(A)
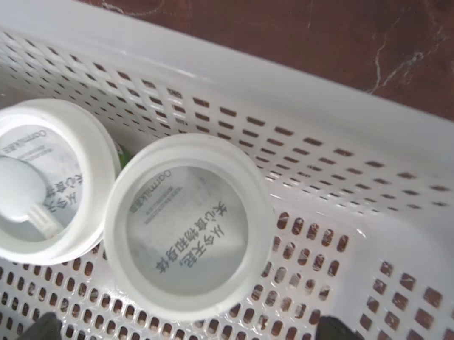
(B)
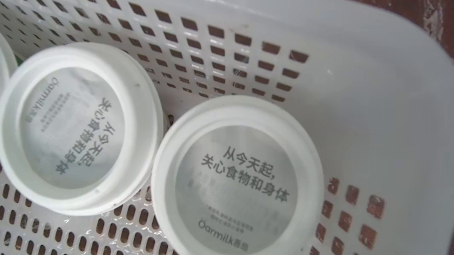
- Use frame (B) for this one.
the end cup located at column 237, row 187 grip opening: 6.8 centimetres
